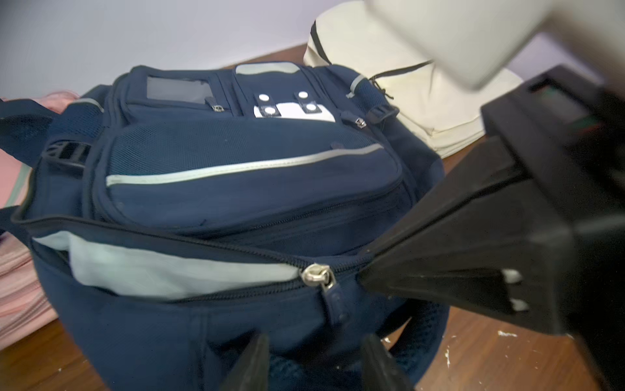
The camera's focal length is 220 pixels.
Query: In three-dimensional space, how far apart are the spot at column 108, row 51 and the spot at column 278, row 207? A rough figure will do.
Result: 465 millimeters
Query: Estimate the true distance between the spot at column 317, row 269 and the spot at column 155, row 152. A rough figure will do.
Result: 146 millimeters
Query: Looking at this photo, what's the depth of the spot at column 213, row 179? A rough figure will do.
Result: 157 millimeters
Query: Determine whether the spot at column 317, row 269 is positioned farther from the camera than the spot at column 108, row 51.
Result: no
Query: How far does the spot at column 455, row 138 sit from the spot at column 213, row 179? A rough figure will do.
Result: 330 millimeters
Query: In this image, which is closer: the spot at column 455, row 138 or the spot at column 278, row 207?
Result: the spot at column 278, row 207
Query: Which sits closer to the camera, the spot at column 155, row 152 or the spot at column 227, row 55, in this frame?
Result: the spot at column 155, row 152
